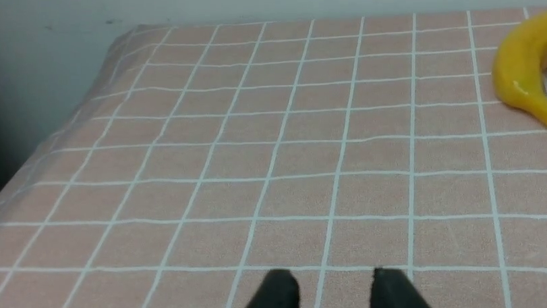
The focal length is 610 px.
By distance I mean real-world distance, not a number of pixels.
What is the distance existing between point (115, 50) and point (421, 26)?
289mm

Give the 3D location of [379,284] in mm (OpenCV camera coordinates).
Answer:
(19, 23, 107)

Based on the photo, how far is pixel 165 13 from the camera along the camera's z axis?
2.072 feet

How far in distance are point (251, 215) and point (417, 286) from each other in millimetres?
114

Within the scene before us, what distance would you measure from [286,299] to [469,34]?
0.455 meters

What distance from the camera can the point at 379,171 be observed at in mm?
387

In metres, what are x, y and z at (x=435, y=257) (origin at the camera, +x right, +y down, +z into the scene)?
(0.087, 0.056, 0.321)

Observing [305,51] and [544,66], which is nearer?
[544,66]

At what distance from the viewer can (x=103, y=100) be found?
52.3 cm

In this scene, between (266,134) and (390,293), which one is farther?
(266,134)

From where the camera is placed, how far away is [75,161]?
45.5cm

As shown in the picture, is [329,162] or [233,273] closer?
[233,273]

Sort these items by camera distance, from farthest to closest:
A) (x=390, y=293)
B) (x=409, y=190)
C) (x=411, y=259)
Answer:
(x=409, y=190) > (x=411, y=259) > (x=390, y=293)

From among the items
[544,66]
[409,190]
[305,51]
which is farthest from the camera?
[305,51]

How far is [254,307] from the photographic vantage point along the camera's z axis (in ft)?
0.320

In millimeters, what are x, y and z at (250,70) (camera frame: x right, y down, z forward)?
(-19, -71, 522)

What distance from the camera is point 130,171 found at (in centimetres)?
43.4

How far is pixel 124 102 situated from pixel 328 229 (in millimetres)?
239

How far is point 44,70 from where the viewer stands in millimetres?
711

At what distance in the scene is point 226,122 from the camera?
0.464 metres

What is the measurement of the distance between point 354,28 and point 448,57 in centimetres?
10.2

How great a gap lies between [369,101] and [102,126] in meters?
0.209

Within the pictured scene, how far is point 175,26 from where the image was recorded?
0.618 metres
